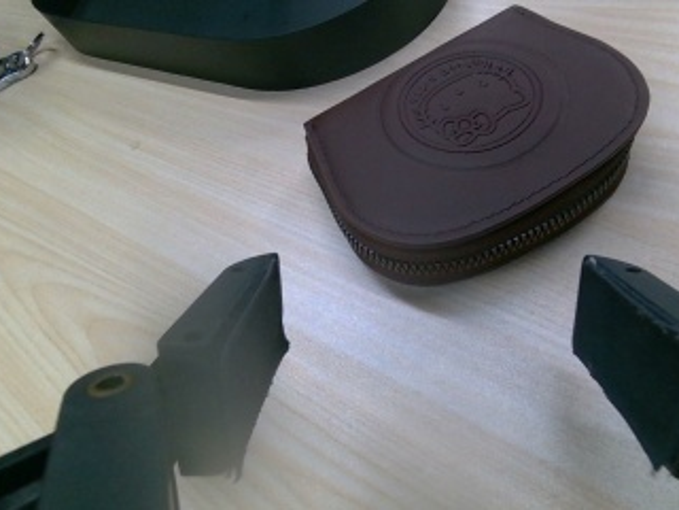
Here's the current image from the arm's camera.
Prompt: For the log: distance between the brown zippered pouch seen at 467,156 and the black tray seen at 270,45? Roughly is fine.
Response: 116 mm

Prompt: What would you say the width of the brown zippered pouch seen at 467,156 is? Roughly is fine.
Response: 108 mm

